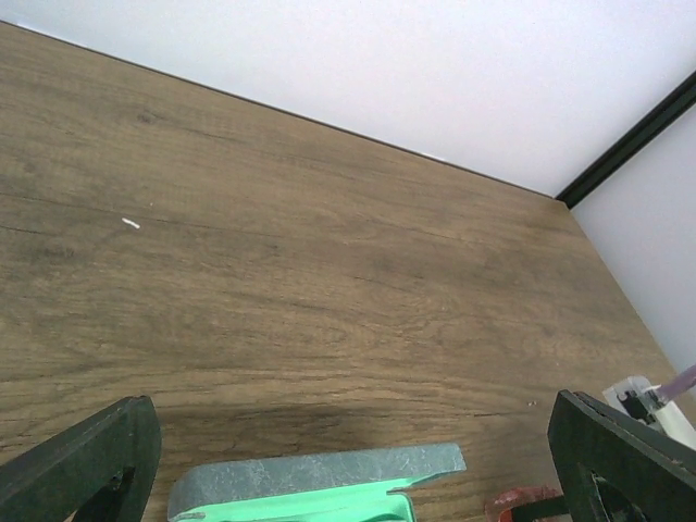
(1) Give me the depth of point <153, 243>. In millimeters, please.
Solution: 347 mm
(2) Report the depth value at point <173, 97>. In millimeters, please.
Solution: 474 mm
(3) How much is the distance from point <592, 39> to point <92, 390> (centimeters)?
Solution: 72.1 cm
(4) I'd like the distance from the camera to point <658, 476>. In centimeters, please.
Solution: 6.2 cm
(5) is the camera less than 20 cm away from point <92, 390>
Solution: Nope
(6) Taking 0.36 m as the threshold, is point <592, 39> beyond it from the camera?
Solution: Yep
